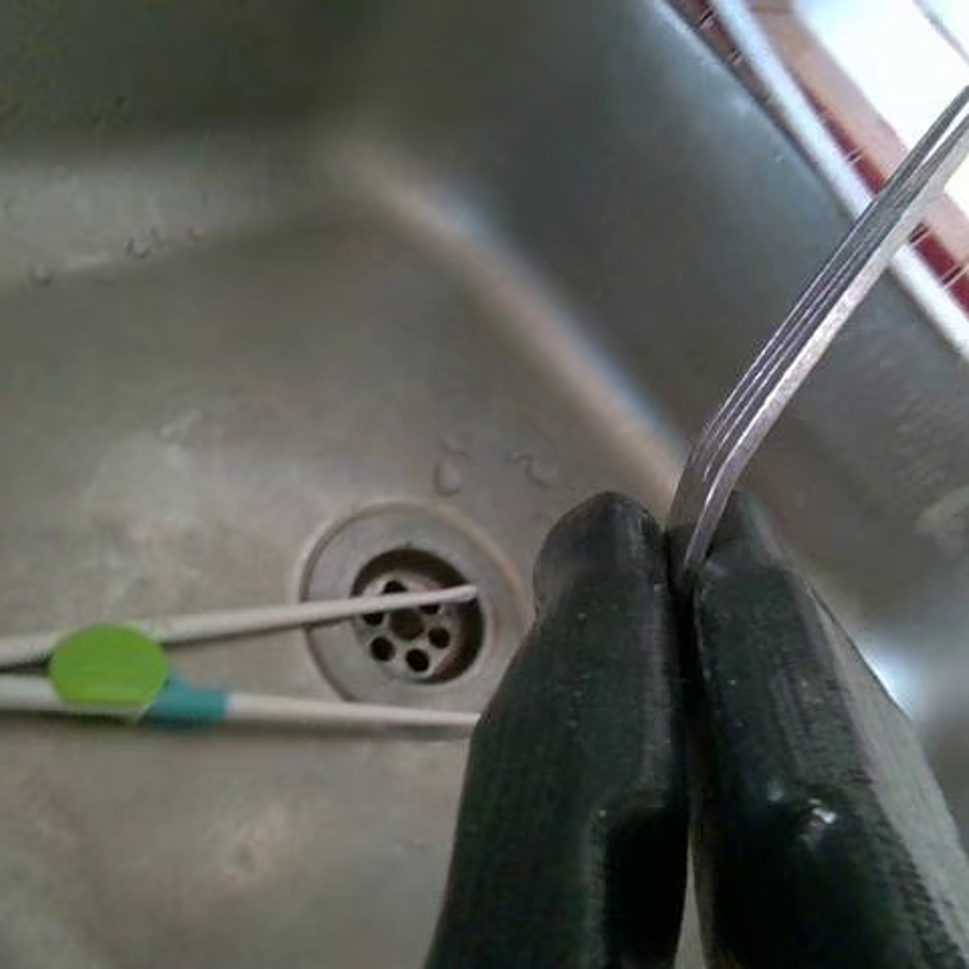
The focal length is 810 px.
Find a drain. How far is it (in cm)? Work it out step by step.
Position in the image: (443, 655)
Endpoints: (406, 702), (423, 507)
Size in pixels = sqrt((423 - 406)**2 + (702 - 507)**2) = 196 px
True size ~ 7.4 cm
Distance from the camera = focal length * true size / size in pixels = 810 * 7.4 / 196 = 30.6 cm
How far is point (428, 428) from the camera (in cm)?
32.7
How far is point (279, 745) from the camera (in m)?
0.244
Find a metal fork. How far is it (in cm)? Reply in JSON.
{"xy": [731, 439], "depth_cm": 8.3}
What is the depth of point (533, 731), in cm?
5.9
